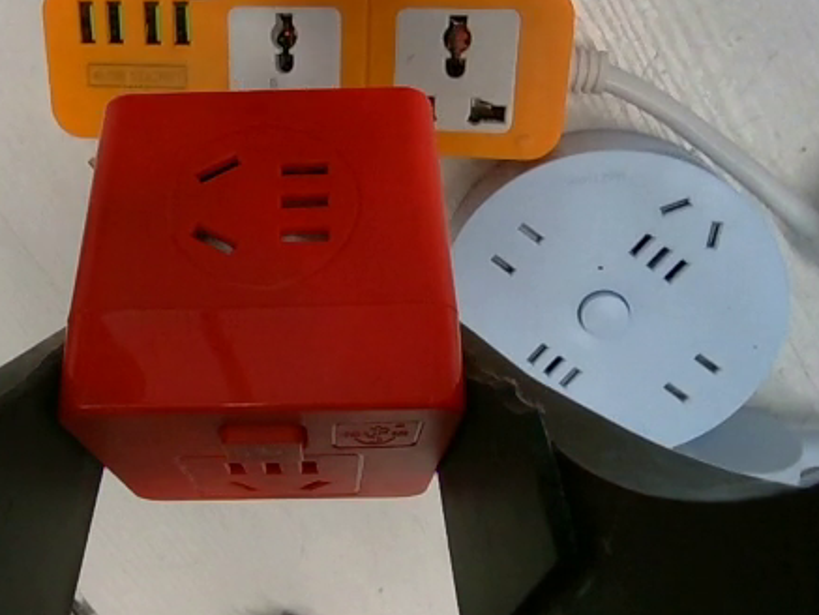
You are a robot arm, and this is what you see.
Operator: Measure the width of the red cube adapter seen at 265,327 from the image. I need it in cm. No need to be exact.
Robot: 6 cm
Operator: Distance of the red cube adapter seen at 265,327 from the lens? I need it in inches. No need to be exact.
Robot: 4 in
